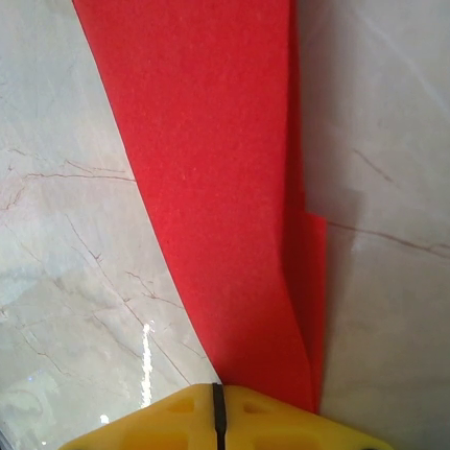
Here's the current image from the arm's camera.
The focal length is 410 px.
Operator: Determine, in the wrist camera frame, whether the TCP must shift up or down to point straight at the red sheet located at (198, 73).
Robot: up
Operator: Can you tell how far the red sheet is from the camera? No need to be exact.
Robot: 0.07 m
